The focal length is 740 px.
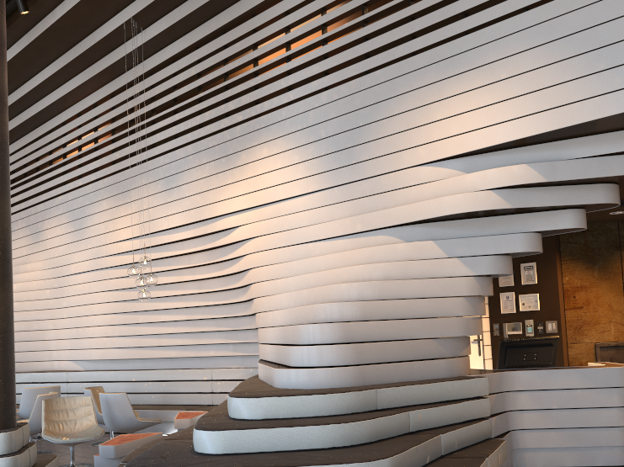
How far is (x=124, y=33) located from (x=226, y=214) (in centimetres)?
309

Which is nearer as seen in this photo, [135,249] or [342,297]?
[342,297]

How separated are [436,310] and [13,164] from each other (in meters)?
10.8

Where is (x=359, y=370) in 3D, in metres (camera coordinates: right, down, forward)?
(0.38, 1.11, 5.99)

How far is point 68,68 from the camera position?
450 inches

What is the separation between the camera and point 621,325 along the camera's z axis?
9102mm

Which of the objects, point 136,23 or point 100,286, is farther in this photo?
point 100,286

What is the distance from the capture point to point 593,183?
6.59 meters

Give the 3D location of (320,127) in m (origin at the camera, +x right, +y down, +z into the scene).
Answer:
(0.09, -1.13, 8.08)

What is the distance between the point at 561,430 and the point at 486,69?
333 cm

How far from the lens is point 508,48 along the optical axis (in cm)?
648

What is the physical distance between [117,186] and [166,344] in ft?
8.32

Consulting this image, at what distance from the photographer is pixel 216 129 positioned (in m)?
9.45

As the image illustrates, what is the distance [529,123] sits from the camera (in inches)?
248

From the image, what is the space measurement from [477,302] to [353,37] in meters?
3.01

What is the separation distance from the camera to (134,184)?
10885mm

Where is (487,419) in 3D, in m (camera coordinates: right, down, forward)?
(1.51, 1.60, 6.39)

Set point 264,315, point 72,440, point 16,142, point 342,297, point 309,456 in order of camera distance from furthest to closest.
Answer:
point 16,142 → point 264,315 → point 72,440 → point 342,297 → point 309,456

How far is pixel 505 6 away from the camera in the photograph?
653cm

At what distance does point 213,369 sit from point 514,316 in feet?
13.7

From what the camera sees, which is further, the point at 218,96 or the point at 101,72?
the point at 101,72

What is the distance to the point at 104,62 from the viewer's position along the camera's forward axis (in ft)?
36.3

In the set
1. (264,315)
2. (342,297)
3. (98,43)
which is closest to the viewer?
(342,297)
